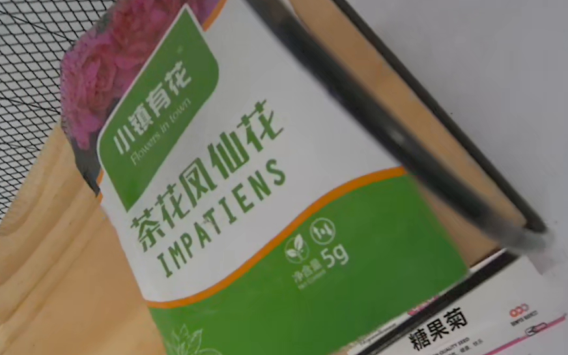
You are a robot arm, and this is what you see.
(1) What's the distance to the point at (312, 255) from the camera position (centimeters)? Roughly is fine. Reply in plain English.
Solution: Somewhere near 13 cm.
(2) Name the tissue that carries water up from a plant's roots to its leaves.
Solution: xylem
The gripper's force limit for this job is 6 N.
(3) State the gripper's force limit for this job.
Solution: 6 N
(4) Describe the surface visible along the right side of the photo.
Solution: plain, pale grey-white surface
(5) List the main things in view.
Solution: two printed packets, black mesh, tan material, dark curved strip
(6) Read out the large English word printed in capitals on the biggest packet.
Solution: IMPATIENS
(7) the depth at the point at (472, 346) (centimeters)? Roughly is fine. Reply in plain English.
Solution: The point at (472, 346) sits about 26 cm away.
